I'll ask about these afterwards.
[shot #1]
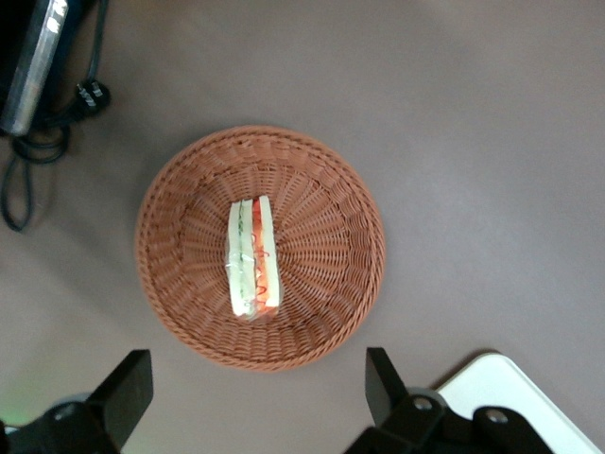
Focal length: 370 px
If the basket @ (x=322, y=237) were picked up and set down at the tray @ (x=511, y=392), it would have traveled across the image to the right.
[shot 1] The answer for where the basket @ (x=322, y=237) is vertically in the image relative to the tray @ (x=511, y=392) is up.
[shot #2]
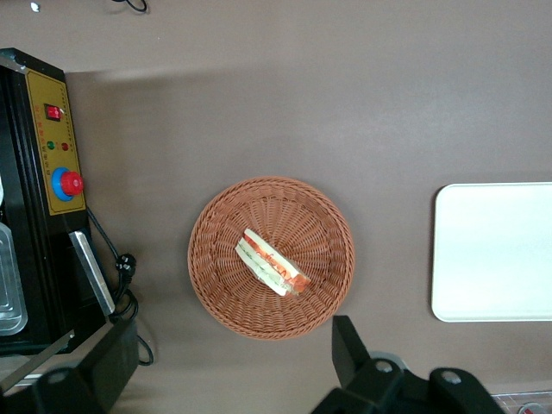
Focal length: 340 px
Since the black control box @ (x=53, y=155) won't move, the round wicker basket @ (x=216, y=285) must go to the left in the image to meet it.
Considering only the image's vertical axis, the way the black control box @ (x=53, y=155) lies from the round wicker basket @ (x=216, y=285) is up.
